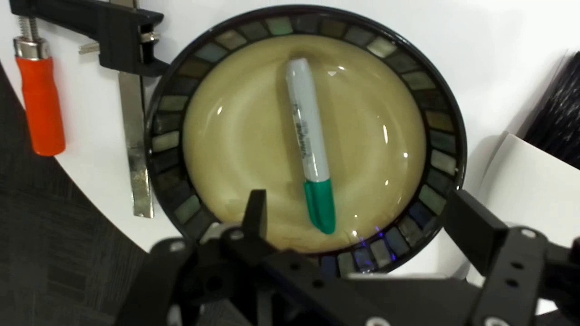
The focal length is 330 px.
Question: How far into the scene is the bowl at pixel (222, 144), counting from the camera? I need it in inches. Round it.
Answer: Depth: 10 inches.

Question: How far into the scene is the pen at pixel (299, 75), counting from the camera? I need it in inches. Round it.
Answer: Depth: 9 inches.

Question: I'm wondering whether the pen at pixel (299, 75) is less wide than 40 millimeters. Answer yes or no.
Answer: yes

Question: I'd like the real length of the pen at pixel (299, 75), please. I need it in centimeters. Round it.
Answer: My estimate is 13 centimeters.

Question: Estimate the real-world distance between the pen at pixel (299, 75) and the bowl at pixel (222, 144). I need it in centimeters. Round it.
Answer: Close to 8 centimeters.

